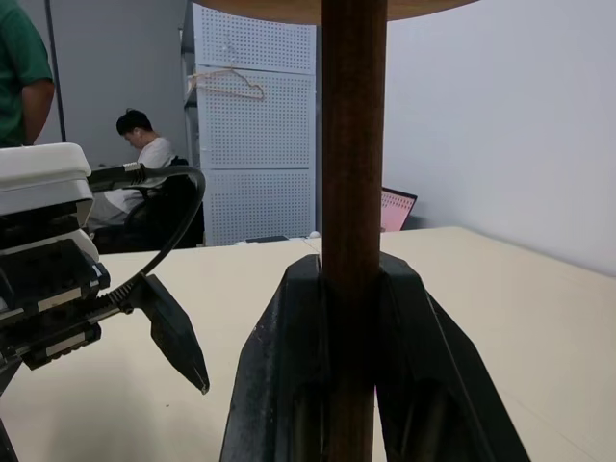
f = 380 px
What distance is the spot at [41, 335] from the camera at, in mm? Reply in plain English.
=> The estimated depth of the spot at [41, 335] from the camera is 181 millimeters.
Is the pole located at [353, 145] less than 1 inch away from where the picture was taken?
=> no
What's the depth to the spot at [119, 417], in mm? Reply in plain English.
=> From where the picture was taken, the spot at [119, 417] is about 289 millimeters away.
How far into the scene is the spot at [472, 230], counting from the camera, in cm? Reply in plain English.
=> From where the picture was taken, the spot at [472, 230] is about 84.0 centimeters away.
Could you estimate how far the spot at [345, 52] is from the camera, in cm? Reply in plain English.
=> Relative to the camera, the spot at [345, 52] sits at a depth of 7.1 centimeters.
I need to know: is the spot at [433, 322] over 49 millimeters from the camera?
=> yes
